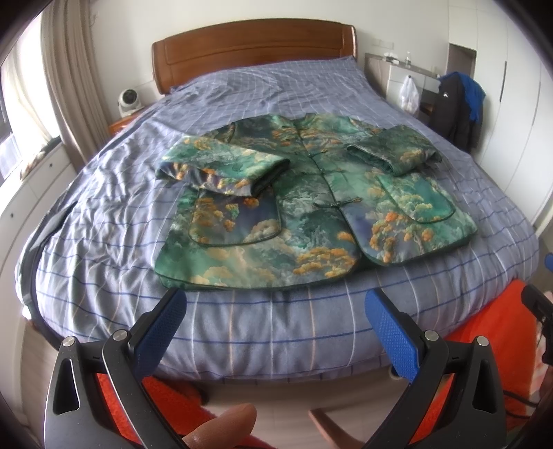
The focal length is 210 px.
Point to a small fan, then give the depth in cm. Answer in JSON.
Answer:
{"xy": [129, 100], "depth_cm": 170.9}

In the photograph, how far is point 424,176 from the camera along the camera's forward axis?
41.2cm

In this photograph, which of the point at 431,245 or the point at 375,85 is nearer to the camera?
the point at 431,245

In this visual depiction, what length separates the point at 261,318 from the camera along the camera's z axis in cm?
25.6

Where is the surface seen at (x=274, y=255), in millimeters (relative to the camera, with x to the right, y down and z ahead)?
(-4, 38, 292)

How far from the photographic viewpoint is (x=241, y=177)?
374mm

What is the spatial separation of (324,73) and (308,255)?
193.5 cm

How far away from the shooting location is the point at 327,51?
1.59m

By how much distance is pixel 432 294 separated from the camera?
25.7 cm

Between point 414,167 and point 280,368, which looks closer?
point 280,368

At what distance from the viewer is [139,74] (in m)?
1.61

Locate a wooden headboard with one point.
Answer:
(256, 45)

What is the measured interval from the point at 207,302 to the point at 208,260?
0.06 meters

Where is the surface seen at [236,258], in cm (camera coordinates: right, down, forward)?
(-5.7, 4.2, 28.8)

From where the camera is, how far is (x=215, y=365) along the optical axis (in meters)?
0.23

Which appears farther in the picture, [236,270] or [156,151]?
[156,151]

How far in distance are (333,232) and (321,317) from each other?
12.5 centimetres

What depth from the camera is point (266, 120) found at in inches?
25.61

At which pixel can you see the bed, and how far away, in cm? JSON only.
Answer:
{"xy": [104, 242], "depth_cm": 36.3}

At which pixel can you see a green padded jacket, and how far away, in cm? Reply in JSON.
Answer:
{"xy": [311, 204], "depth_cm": 35.7}

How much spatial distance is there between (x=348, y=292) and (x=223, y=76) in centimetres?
182.6
